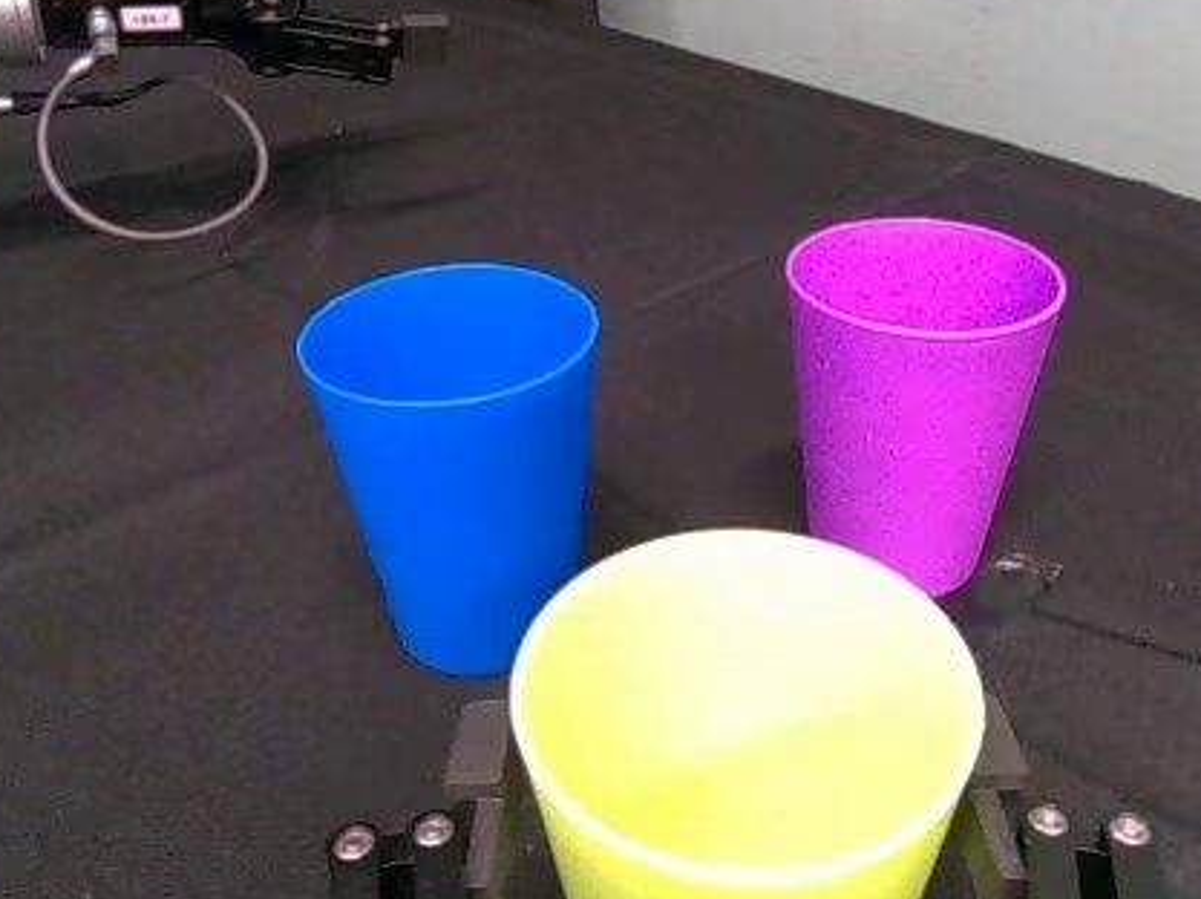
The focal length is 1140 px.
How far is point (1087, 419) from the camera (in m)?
0.36
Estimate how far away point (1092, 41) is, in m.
0.81
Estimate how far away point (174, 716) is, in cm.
25.8
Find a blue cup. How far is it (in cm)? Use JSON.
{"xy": [453, 373], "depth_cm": 27.9}
